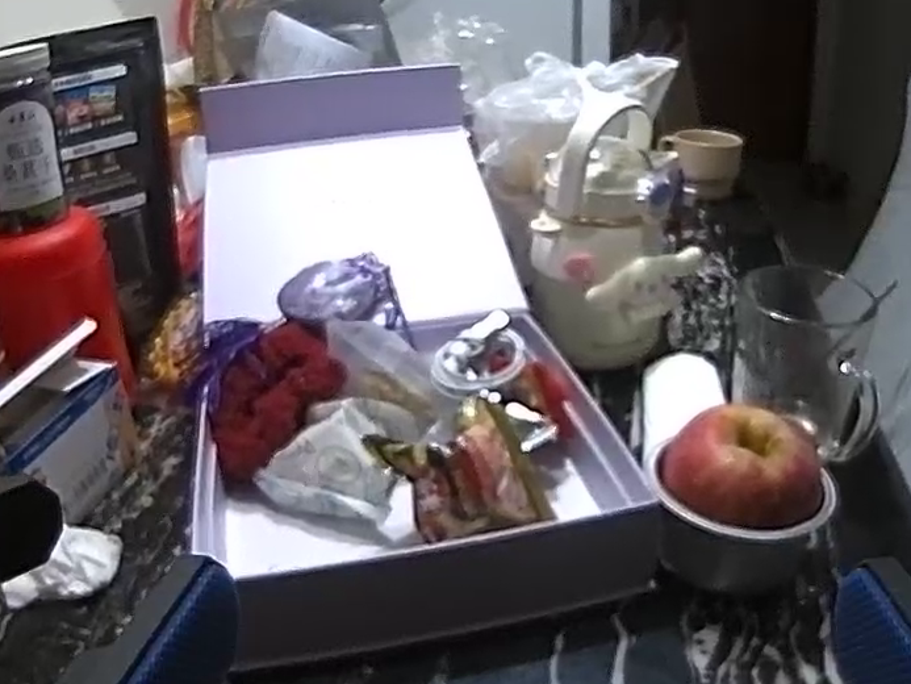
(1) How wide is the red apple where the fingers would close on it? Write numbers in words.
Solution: eight centimetres
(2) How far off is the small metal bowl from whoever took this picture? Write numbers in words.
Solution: thirty-seven centimetres
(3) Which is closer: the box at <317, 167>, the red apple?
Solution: the red apple
